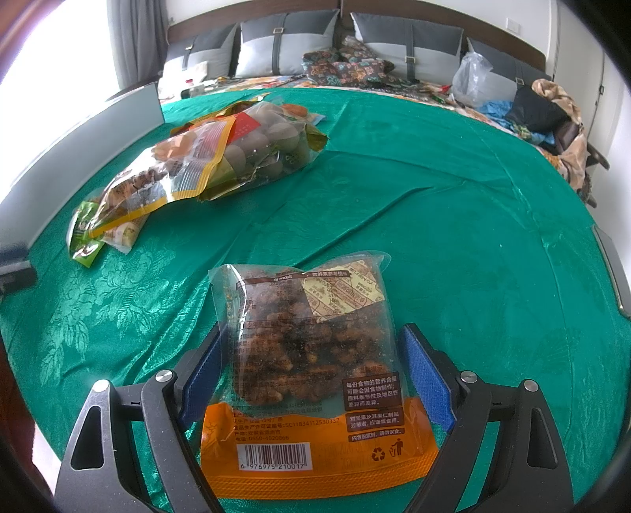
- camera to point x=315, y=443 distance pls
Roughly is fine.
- About 0.07 m
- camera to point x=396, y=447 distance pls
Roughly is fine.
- About 0.07 m
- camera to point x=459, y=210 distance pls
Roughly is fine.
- About 0.18 m
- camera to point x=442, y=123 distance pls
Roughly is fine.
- About 0.35 m
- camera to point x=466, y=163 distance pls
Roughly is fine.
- About 0.25 m
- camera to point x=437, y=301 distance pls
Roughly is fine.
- About 0.13 m
